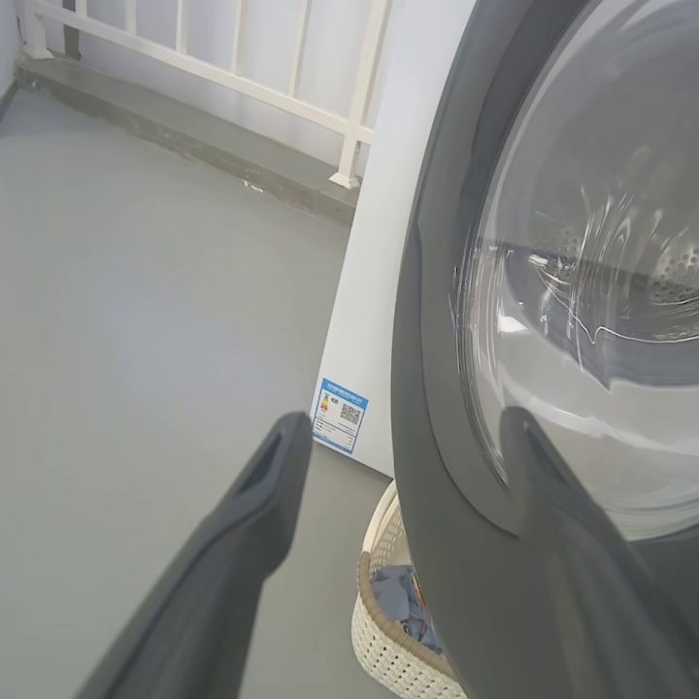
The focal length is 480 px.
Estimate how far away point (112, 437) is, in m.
0.59
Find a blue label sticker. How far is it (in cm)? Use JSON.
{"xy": [341, 415], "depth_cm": 60.9}
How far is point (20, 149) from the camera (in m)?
1.07
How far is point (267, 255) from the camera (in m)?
1.03
